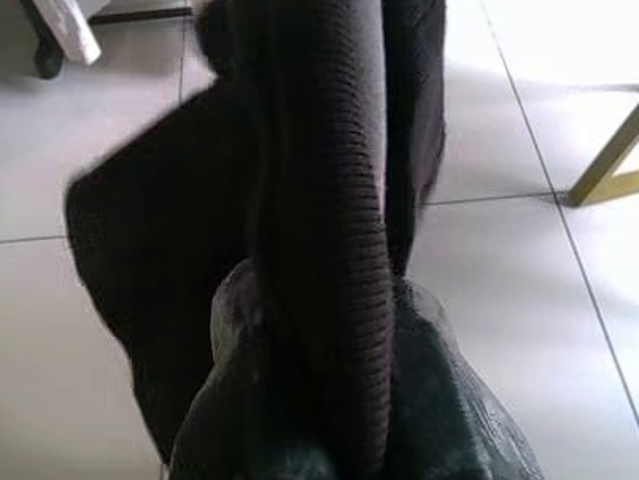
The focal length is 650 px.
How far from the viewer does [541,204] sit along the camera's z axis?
3.123ft

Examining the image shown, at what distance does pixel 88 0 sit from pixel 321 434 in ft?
3.478

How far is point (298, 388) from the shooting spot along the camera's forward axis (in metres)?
0.061

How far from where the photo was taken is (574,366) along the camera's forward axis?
826 mm

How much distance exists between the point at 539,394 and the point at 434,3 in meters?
0.795

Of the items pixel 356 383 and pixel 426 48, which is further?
pixel 426 48

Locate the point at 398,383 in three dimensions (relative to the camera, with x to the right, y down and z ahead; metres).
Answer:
(0.007, 0.014, 0.062)

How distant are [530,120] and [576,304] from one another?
32.4cm

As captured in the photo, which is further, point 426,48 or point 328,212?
point 426,48

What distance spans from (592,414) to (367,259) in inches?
32.79

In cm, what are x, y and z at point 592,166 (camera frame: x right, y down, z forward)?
(37.8, -10.2, 91.3)

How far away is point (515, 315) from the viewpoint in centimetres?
85.9

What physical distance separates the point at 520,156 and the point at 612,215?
0.156 metres

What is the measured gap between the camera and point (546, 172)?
980 millimetres

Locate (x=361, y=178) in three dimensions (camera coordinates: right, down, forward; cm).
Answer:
(0.4, -0.6, 5.9)

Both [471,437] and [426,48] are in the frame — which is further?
[426,48]

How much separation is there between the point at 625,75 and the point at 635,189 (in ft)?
0.839

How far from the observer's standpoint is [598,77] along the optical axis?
1.081 metres

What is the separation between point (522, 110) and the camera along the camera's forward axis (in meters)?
1.047

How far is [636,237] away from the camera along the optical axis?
923 mm

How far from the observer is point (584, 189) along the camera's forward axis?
3.051ft
